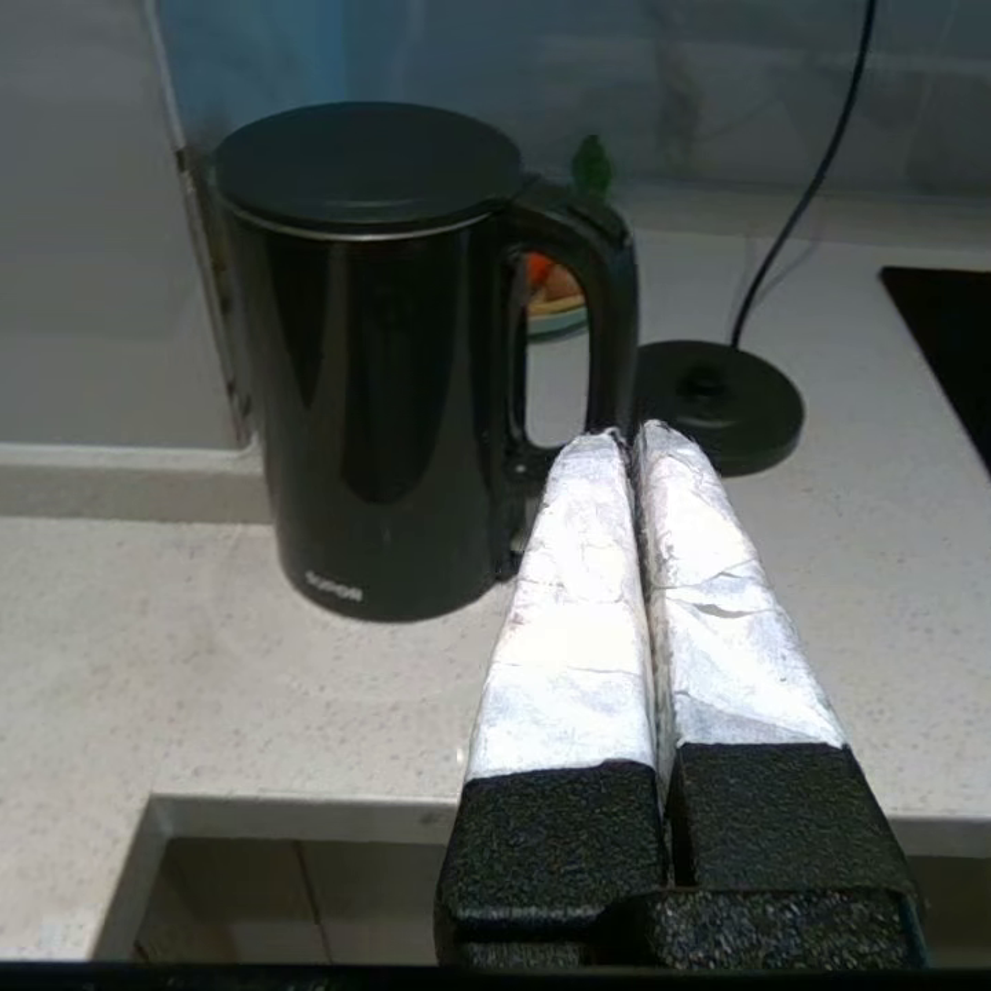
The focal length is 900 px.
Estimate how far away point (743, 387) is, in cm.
62.8
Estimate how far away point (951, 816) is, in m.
0.420
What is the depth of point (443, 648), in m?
0.474
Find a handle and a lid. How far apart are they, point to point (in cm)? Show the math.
Handle: at (566, 225), depth ≈ 35.0 cm
Lid: at (333, 167), depth ≈ 36.0 cm
Gap in the image plane ≈ 9.7 cm
Depth gap = 36.0 − 35.0 = 1.0 cm
Distance = √(gap in the image plane² + depth gap²) = √(9.7² + 1.0²) = 9.8 cm
